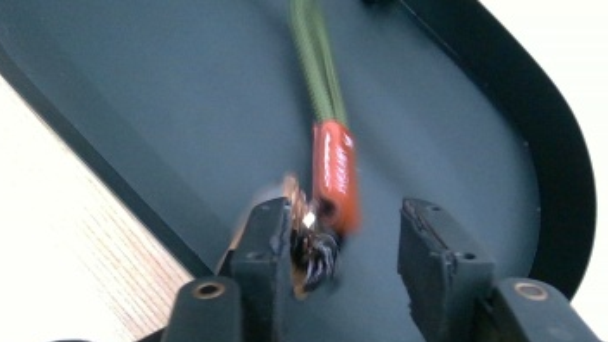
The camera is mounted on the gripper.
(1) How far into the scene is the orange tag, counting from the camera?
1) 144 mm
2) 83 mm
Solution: 1)
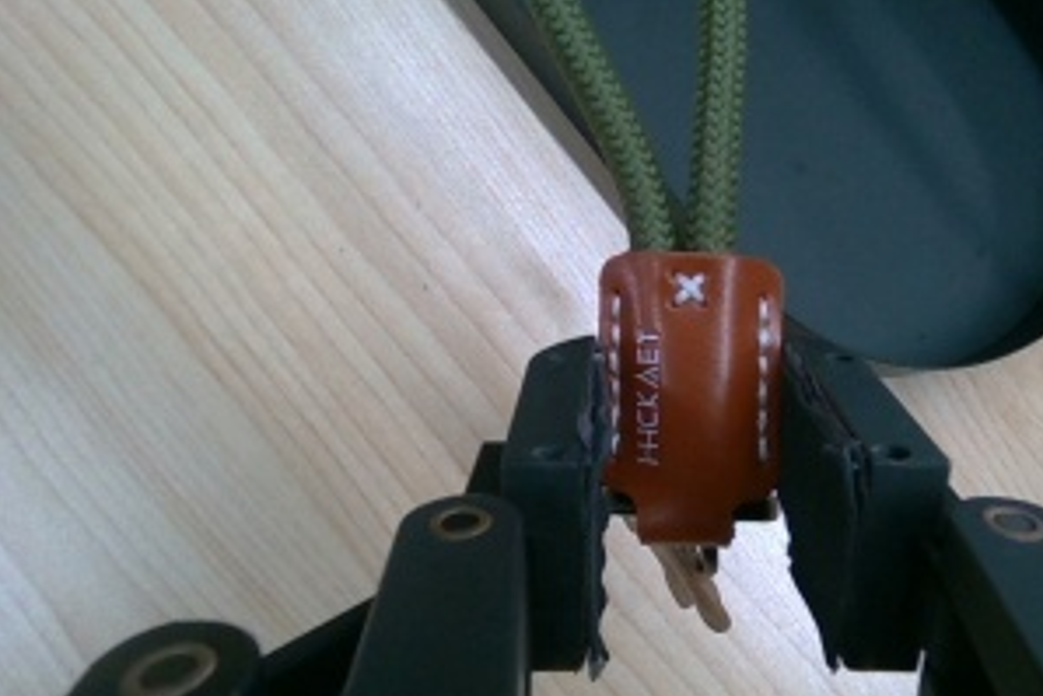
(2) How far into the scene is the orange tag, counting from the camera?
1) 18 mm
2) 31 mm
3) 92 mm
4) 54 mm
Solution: 3)
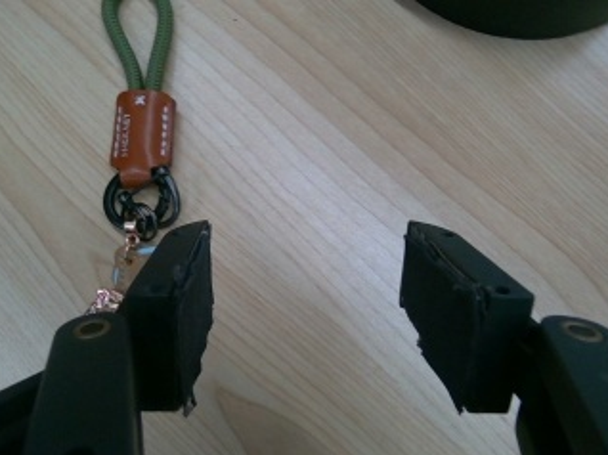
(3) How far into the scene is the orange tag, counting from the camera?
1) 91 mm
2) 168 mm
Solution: 2)
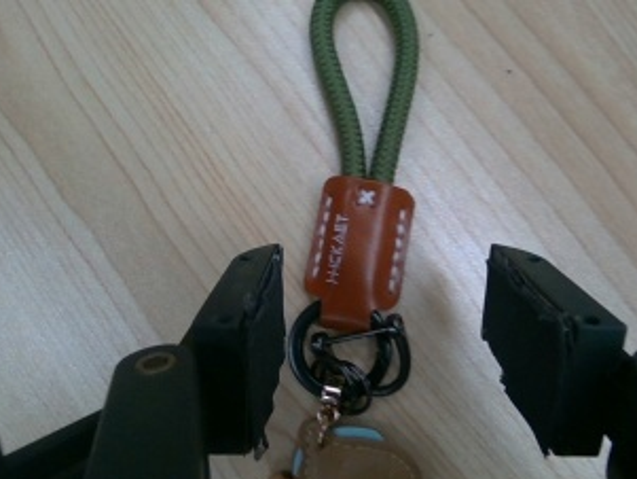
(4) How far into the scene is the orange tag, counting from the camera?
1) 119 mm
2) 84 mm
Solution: 1)
